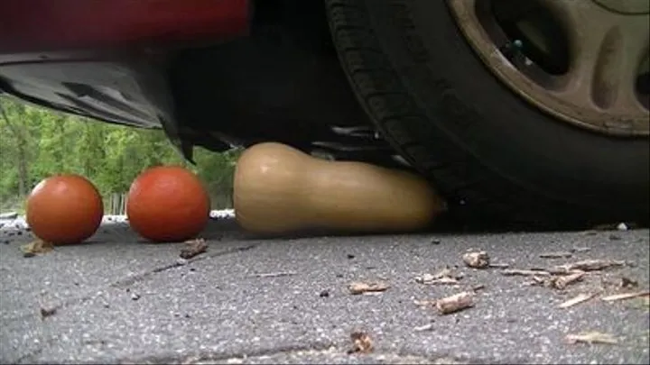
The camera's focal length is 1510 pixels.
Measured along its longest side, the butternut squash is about twenty-three centimetres.
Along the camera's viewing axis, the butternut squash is one hundred sixty-seven centimetres out.
